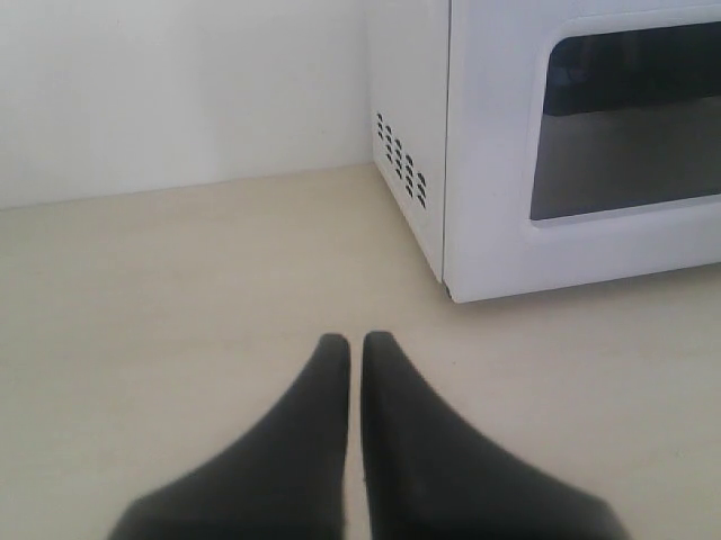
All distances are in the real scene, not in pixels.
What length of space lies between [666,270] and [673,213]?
0.055 metres

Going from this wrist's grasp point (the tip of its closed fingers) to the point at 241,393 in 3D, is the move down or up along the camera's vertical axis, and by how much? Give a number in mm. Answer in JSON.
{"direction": "down", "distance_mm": 68}

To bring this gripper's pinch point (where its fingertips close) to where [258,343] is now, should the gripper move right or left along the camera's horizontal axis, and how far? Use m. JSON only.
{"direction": "left", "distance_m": 0.076}

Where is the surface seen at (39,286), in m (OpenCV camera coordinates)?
(-0.281, 0.036, 0.495)

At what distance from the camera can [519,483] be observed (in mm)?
61

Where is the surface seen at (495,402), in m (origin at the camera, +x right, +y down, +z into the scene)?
(0.087, 0.100, 0.355)

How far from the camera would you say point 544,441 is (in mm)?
322

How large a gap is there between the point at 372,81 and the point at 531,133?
292mm

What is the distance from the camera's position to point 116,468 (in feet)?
1.077

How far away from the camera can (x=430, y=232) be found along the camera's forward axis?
0.443m

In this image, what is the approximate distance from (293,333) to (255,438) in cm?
35.4

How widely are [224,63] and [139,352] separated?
12.41 inches

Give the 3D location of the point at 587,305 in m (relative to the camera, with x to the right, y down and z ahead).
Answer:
(0.177, 0.047, 0.431)

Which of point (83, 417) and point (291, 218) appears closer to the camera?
point (83, 417)

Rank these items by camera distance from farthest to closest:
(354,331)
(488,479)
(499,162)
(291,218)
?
(291,218) → (354,331) → (499,162) → (488,479)

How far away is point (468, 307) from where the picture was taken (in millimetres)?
434

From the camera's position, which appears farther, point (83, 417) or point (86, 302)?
point (86, 302)

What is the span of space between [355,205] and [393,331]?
21.0 centimetres

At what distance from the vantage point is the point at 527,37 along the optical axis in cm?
31.2

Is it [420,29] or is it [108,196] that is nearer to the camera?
[420,29]

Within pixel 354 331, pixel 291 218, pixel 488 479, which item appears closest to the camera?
pixel 488 479

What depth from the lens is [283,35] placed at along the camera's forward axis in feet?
1.883

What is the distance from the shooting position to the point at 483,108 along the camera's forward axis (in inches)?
12.96

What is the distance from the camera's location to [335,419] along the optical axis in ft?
0.267

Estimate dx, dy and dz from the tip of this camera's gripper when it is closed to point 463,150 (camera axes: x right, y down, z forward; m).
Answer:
(0.063, -0.091, 0.223)

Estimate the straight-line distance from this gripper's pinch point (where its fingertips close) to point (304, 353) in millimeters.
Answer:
289

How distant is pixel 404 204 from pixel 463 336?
0.524 ft
